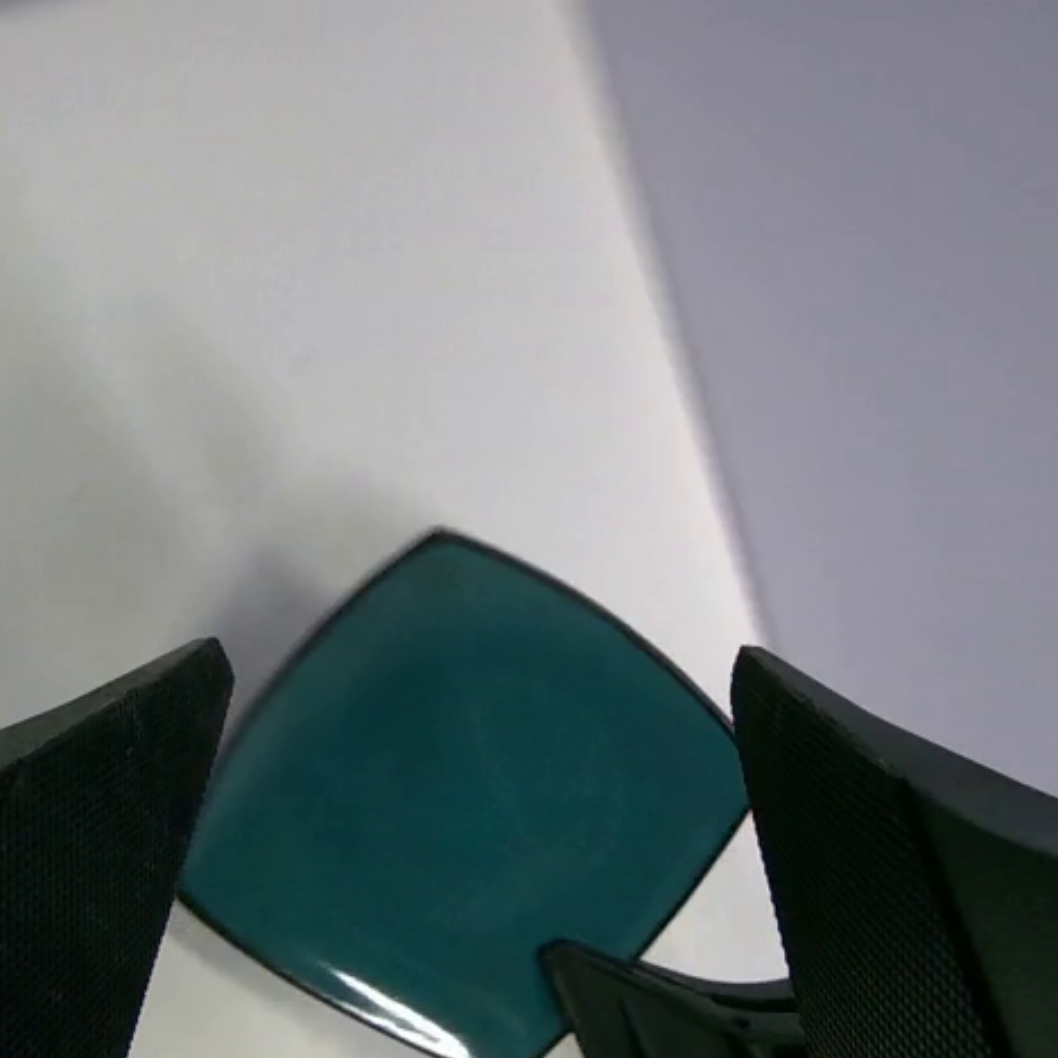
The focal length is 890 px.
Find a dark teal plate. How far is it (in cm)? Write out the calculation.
Pixel: (475, 778)
Opposite edges: (326, 999), (606, 613)
Size in pixels = √((606 - 326)² + (999 - 613)²) = 477 px
Real size ≈ 18.8 cm
Depth = focal length · real size / size in pixels = 890 · 18.8 / 477 = 35.1 cm
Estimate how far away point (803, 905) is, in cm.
11.1
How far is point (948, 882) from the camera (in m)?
0.07
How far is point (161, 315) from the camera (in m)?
0.39
